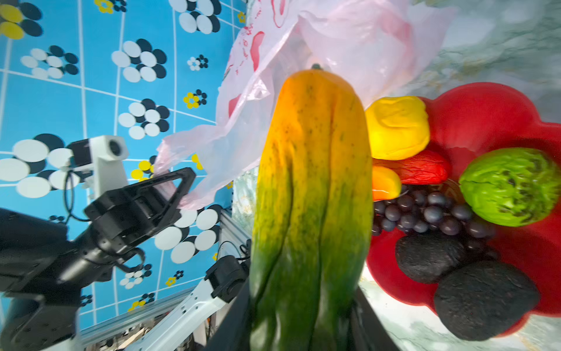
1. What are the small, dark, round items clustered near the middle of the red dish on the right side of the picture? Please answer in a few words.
A bunch of dark grapes
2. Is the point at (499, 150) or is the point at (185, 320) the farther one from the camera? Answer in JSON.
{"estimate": "point at (185, 320)"}
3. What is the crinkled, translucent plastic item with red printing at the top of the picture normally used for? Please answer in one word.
Carrying
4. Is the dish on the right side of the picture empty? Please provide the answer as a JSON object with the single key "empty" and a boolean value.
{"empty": false}
